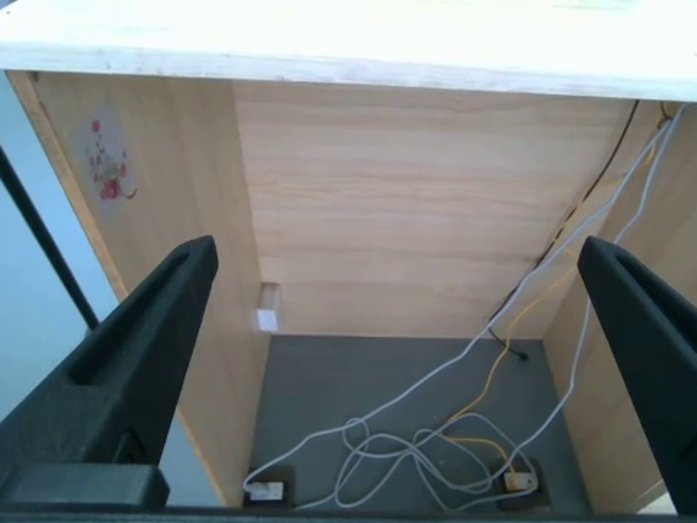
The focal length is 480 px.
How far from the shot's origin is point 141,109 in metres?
0.458

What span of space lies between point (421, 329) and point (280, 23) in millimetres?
1056

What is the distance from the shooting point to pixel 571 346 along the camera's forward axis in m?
1.133

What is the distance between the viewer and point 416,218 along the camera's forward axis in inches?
39.59

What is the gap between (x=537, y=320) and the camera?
1231 millimetres

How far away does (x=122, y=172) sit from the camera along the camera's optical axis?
417 millimetres

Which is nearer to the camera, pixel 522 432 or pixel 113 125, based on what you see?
pixel 113 125

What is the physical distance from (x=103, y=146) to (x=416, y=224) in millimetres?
712

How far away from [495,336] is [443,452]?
0.347 metres

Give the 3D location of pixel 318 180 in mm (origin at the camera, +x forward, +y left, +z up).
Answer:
(943, 56, 153)

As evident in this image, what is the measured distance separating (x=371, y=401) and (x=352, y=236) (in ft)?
1.353

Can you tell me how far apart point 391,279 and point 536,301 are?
36.5cm

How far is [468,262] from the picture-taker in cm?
109.3

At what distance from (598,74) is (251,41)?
195 millimetres

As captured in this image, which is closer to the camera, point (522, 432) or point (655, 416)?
point (655, 416)

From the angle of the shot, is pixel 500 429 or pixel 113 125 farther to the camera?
pixel 500 429

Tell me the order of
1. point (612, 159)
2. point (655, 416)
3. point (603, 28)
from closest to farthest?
point (655, 416), point (603, 28), point (612, 159)

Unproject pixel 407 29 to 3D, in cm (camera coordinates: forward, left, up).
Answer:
(30.3, -3.7, 14.3)

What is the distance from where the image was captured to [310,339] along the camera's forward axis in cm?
128.2

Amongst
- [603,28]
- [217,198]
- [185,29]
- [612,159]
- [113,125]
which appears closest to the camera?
[185,29]

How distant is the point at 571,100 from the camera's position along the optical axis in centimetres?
81.7

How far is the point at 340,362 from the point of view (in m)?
1.237

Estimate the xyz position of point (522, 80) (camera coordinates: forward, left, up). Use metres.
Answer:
(0.273, -0.098, 0.101)
